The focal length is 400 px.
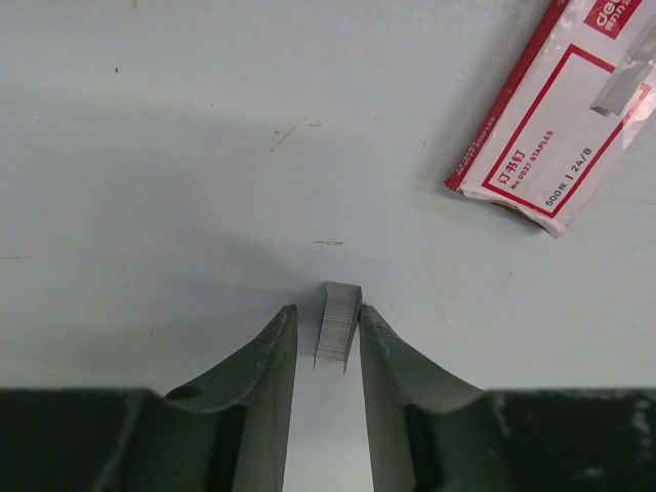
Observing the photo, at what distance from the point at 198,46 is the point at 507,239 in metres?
0.116

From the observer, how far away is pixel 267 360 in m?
0.096

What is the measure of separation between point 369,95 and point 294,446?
0.155 m

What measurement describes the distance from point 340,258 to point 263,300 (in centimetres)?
3.4

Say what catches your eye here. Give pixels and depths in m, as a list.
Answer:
- flat pink-and-grey rectangular staple packet [559,113]: 0.114 m

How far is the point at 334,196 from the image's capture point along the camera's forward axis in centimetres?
13.3

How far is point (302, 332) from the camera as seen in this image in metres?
0.157

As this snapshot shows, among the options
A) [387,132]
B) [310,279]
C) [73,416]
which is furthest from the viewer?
[310,279]

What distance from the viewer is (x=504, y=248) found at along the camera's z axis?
5.52 inches

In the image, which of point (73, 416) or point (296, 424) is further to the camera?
point (296, 424)

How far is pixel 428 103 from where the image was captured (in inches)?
4.73

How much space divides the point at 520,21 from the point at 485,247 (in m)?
0.070

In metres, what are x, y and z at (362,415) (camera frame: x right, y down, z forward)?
(0.014, 0.073, 0.176)

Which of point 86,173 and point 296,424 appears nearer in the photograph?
point 86,173

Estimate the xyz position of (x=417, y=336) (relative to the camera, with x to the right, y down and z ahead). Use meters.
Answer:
(0.034, 0.034, 0.157)

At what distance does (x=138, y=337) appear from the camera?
0.160 meters

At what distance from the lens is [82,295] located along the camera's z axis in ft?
0.499

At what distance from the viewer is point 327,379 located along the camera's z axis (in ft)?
0.550
